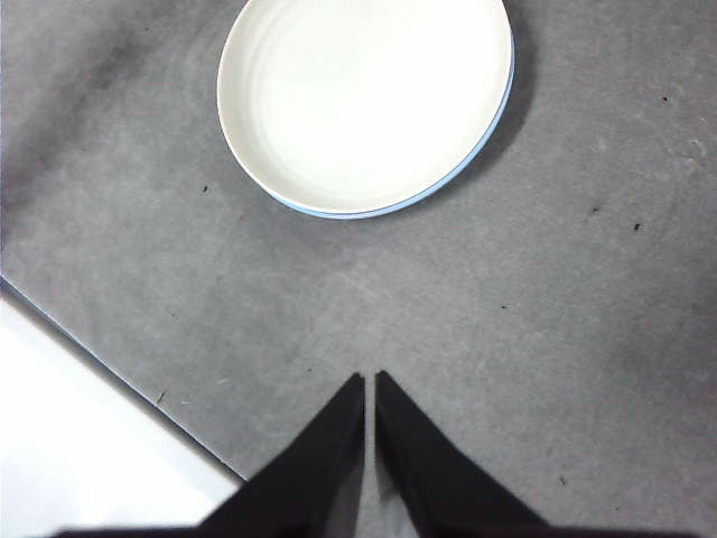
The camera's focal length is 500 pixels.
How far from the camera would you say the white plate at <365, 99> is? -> Approx. 36.1 cm
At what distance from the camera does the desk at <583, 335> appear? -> Approx. 28.5 cm
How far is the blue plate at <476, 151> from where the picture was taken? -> Approx. 30.4 cm
